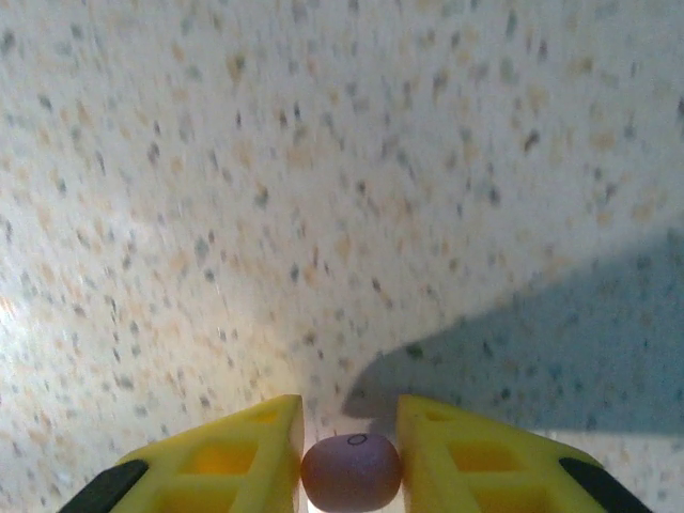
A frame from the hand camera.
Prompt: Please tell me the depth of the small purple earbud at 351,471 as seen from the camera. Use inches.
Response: ~3 inches

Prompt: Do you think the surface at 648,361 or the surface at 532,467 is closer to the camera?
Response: the surface at 532,467

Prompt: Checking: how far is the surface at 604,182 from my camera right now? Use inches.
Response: ~3 inches

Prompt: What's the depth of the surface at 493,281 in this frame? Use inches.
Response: ~3 inches

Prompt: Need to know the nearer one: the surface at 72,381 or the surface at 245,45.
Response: the surface at 245,45

